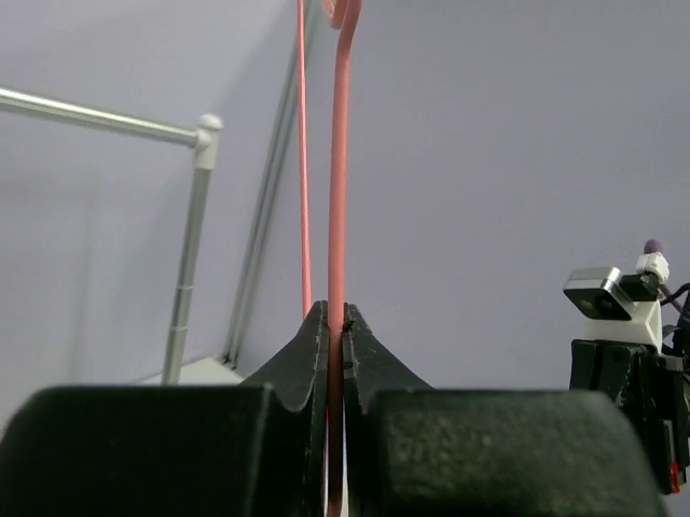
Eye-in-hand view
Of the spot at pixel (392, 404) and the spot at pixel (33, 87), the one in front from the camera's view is the spot at pixel (392, 404).
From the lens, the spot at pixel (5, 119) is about 498 millimeters away.
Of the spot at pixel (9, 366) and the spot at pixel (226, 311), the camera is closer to the spot at pixel (9, 366).
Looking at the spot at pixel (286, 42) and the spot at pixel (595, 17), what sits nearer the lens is the spot at pixel (595, 17).
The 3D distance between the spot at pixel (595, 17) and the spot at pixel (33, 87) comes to 811 millimeters.
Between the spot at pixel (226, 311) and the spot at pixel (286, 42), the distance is 612 millimeters.
